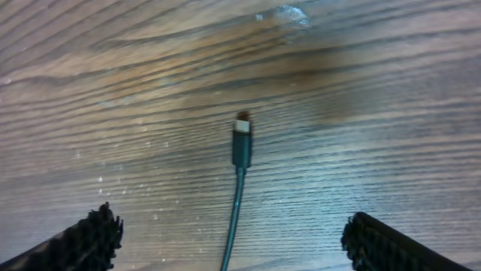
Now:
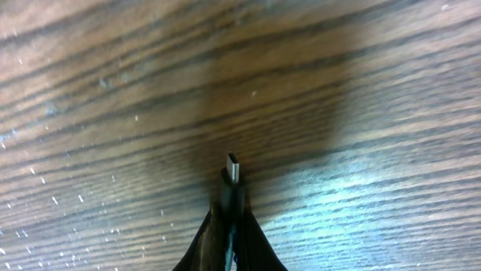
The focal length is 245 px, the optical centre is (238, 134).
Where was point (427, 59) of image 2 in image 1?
[397, 74]
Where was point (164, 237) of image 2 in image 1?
[217, 177]
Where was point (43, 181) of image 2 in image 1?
[145, 129]
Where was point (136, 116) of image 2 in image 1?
[217, 91]
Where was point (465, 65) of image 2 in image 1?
[419, 80]
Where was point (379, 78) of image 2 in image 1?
[369, 82]
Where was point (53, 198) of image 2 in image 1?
[148, 142]
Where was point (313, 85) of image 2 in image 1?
[329, 83]
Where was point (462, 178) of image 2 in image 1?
[418, 152]
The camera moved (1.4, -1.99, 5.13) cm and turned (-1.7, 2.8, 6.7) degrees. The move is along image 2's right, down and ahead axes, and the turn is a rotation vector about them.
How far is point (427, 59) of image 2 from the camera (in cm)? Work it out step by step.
In image 1: (397, 74)
Lens distortion: small
With the camera's turn undone = (397, 74) rotated by (1.7, -2.8, -6.7) degrees = (374, 51)
Shift in x = 374 - 427 = -53 px
Pixels from centre = 374 - 238 = 136 px
Depth = (focal length * move right - pixels from centre * move ahead) / shift = (245 * 1.4 - 136 * 5.13) / (-53) = (343 - 697.68) / (-53) = -354.68 / (-53) = 6.7 cm
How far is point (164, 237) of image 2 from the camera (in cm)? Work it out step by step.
In image 1: (217, 177)
Lens distortion: small
With the camera's turn undone = (217, 177) rotated by (1.7, -2.8, -6.7) degrees = (210, 173)
Shift in y = 173 - 237 = -64 px
Pixels from centre = 173 - 134 = 39 px
Depth = (focal length * move down - pixels from centre * move ahead) / shift = (245 * (-1.99) - 39 * 5.13) / (-64) = (-487.55 - 200.07) / (-64) = -687.62 / (-64) = 10.7 cm
